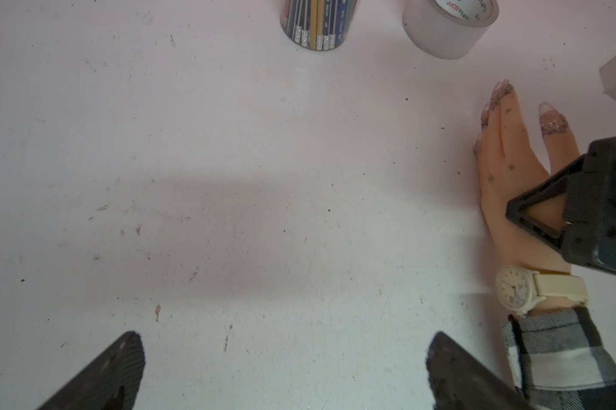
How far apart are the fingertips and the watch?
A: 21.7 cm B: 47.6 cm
A
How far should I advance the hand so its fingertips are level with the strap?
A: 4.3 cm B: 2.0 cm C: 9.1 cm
C
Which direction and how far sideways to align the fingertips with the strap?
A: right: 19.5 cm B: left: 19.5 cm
A
